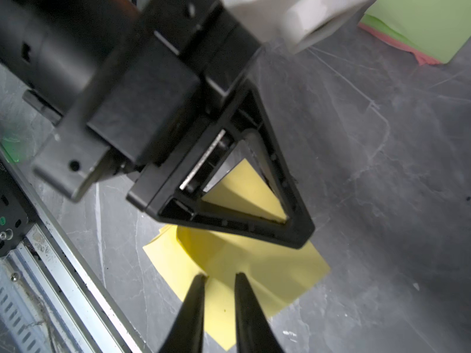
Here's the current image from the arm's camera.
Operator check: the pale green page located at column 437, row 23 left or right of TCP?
right
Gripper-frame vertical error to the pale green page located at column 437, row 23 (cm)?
up by 11.8 cm
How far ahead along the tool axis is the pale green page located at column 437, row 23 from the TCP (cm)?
13.7 cm
